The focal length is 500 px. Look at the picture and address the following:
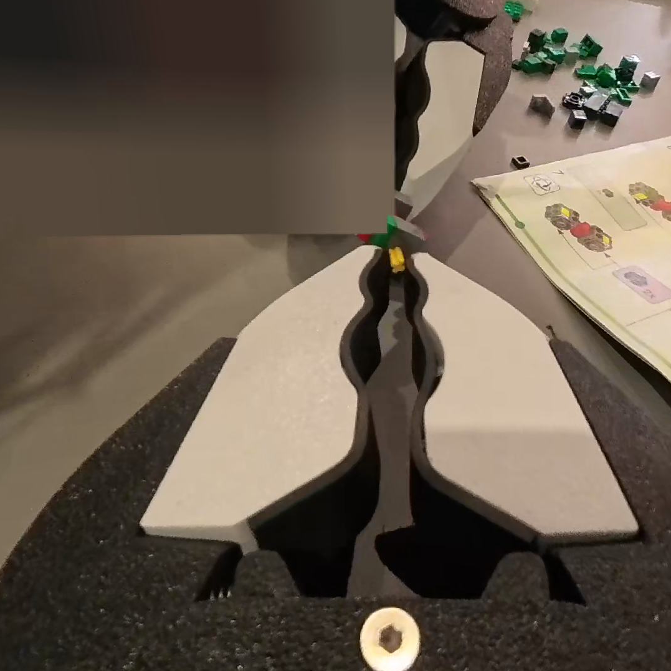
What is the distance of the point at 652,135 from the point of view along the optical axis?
29.9 centimetres

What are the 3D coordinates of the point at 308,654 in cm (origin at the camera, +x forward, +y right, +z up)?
(5.2, -0.2, -3.0)

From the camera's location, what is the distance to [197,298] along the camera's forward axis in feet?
0.722

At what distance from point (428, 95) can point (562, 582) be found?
0.564 ft

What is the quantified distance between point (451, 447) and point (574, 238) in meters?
0.210

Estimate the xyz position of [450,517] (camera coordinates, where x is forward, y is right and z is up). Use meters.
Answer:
(0.070, 0.016, -0.025)

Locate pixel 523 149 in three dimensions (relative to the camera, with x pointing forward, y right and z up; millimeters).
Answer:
(285, 116, 114)

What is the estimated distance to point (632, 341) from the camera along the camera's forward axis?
19.4 centimetres

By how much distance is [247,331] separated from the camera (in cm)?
10.0

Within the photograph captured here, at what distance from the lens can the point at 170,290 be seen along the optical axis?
222 mm

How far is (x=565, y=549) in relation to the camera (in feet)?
0.201

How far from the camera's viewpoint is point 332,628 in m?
0.053

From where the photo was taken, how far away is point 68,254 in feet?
0.762

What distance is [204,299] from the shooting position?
0.719 feet
